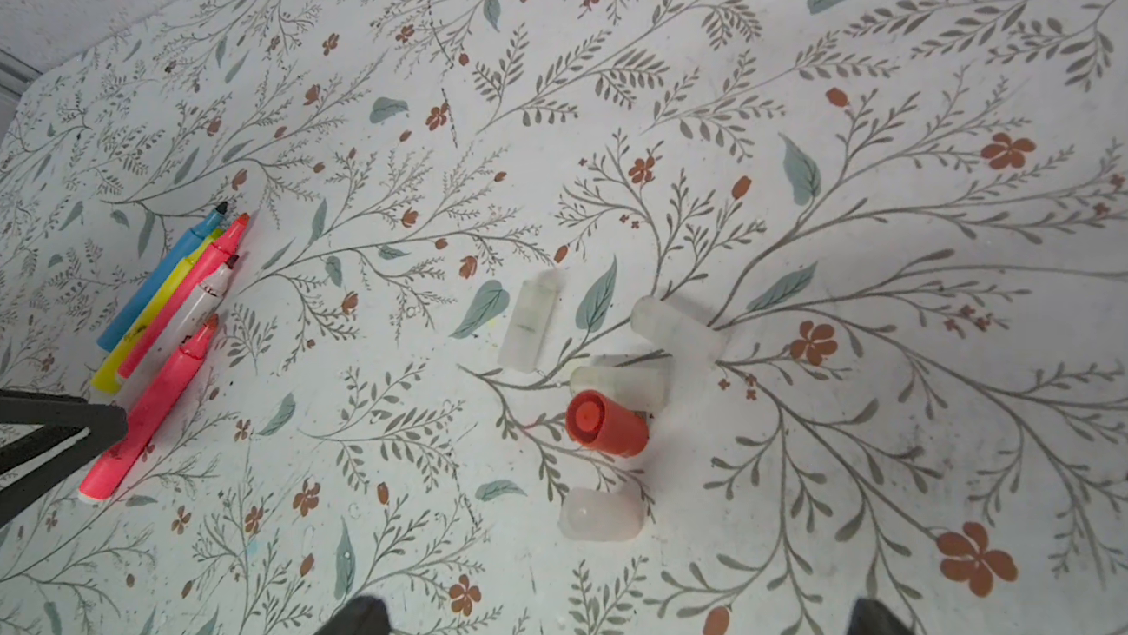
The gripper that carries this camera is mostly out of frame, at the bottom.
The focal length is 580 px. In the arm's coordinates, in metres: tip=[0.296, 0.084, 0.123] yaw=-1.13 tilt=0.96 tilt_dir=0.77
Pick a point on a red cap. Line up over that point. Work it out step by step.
Red cap: at (602, 425)
Going straight down, the gripper lands at: (760, 603)
Gap right in the image ≈ -0.038 m
Gap up in the image ≈ 0.050 m
Image right, in the arm's axes = (cos(yaw), sin(yaw)) = (cos(-1.13), sin(-1.13)) = (0.427, -0.904)
Image up, in the arm's axes = (-sin(yaw), cos(yaw)) = (0.904, 0.427)
Move = gap right · image right + gap up · image up = -0.038 · (0.427, -0.904) + 0.050 · (0.904, 0.427) = (0.029, 0.056) m
Goal = tip + move = (0.296, 0.084) + (0.029, 0.056) = (0.325, 0.140) m
Length of the move = √(0.029² + 0.056²) = 0.063 m
Lined up to begin with (within 0.02 m)? 0.063 ≥ 0.02, so no
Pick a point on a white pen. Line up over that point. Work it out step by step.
White pen: at (202, 301)
Going straight down, the gripper lands at: (760, 603)
Gap right in the image ≈ -0.319 m
Gap up in the image ≈ 0.154 m
Image right, in the arm's axes = (cos(yaw), sin(yaw)) = (cos(-1.13), sin(-1.13)) = (0.427, -0.904)
Image up, in the arm's axes = (-sin(yaw), cos(yaw)) = (0.904, 0.427)
Move = gap right · image right + gap up · image up = -0.319 · (0.427, -0.904) + 0.154 · (0.904, 0.427) = (0.003, 0.354) m
Goal = tip + move = (0.296, 0.084) + (0.003, 0.354) = (0.299, 0.438) m
Length of the move = √(0.003² + 0.354²) = 0.354 m
Lined up to begin with (within 0.02 m)? 0.354 ≥ 0.02, so no
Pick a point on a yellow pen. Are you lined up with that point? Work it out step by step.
Yellow pen: at (104, 381)
Going straight down, the gripper lands at: (760, 603)
Gap right in the image ≈ -0.396 m
Gap up in the image ≈ 0.116 m
Image right, in the arm's axes = (cos(yaw), sin(yaw)) = (cos(-1.13), sin(-1.13)) = (0.427, -0.904)
Image up, in the arm's axes = (-sin(yaw), cos(yaw)) = (0.904, 0.427)
Move = gap right · image right + gap up · image up = -0.396 · (0.427, -0.904) + 0.116 · (0.904, 0.427) = (-0.064, 0.408) m
Goal = tip + move = (0.296, 0.084) + (-0.064, 0.408) = (0.232, 0.492) m
Length of the move = √((-0.064)² + 0.408²) = 0.413 m
Lined up (within 0.02 m)? 0.413 ≥ 0.02, so no
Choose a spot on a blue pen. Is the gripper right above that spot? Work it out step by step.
Blue pen: at (202, 229)
Going straight down, the gripper lands at: (760, 603)
Gap right in the image ≈ -0.338 m
Gap up in the image ≈ 0.205 m
Image right, in the arm's axes = (cos(yaw), sin(yaw)) = (cos(-1.13), sin(-1.13)) = (0.427, -0.904)
Image up, in the arm's axes = (-sin(yaw), cos(yaw)) = (0.904, 0.427)
Move = gap right · image right + gap up · image up = -0.338 · (0.427, -0.904) + 0.205 · (0.904, 0.427) = (0.041, 0.393) m
Goal = tip + move = (0.296, 0.084) + (0.041, 0.393) = (0.337, 0.477) m
Length of the move = √(0.041² + 0.393²) = 0.395 m
Lined up (within 0.02 m)? 0.395 ≥ 0.02, so no
